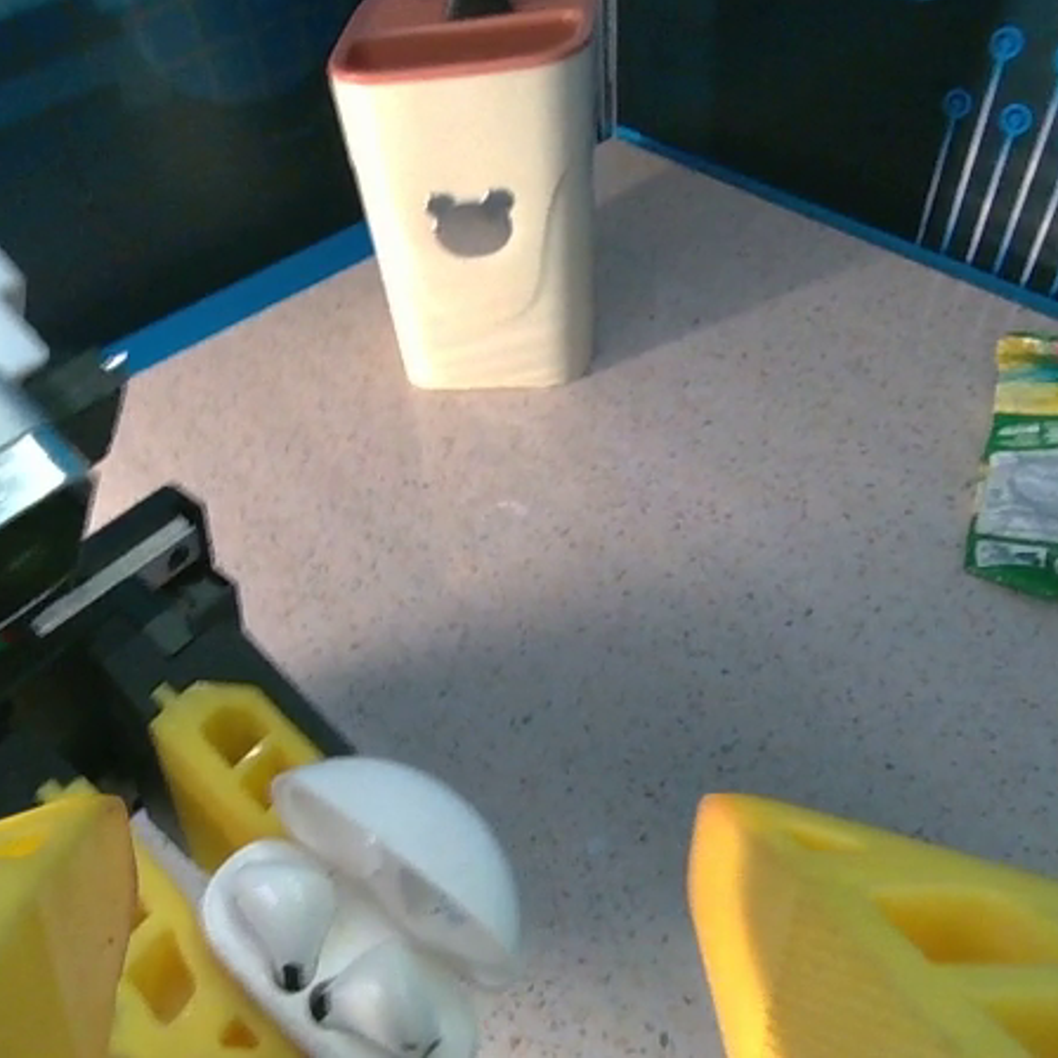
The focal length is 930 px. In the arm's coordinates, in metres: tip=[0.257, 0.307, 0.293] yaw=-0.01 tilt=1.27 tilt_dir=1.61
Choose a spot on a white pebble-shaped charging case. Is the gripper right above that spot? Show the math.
White pebble-shaped charging case: pixel (419, 867)
Where the gripper would land: (472, 1024)
Offset right in the image ≈ -0.005 m
Offset up in the image ≈ 0.016 m
Image right, in the arm's axes = (cos(yaw), sin(yaw)) = (cos(-0.01), sin(-0.01)) = (1.000, -0.010)
Image up, in the arm's axes = (-sin(yaw), cos(yaw)) = (0.010, 1.000)
Move = offset right × image right + offset up × image up = -0.005 × (1.000, -0.010) + 0.016 × (0.010, 1.000) = (-0.005, 0.016) m
Target = tip + move = (0.257, 0.307) + (-0.005, 0.016) = (0.252, 0.323) m
Distance to move = √((-0.005)² + 0.016²) = 0.017 m
Lined up (within 0.02 m)? 0.017 < 0.02, so yes
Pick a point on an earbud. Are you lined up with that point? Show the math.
Earbud: pixel (286, 903)
Where the gripper would land: (472, 1024)
Offset right in the image ≈ -0.027 m
Offset up in the image ≈ 0.016 m
Image right, in the arm's axes = (cos(yaw), sin(yaw)) = (cos(-0.01), sin(-0.01)) = (1.000, -0.010)
Image up, in the arm's axes = (-sin(yaw), cos(yaw)) = (0.010, 1.000)
Move = offset right × image right + offset up × image up = -0.027 × (1.000, -0.010) + 0.016 × (0.010, 1.000) = (-0.027, 0.016) m
Target = tip + move = (0.257, 0.307) + (-0.027, 0.016) = (0.230, 0.323) m
Distance to move = √((-0.027)² + 0.016²) = 0.031 m
Lined up (within 0.02 m)? 0.031 ≥ 0.02, so no
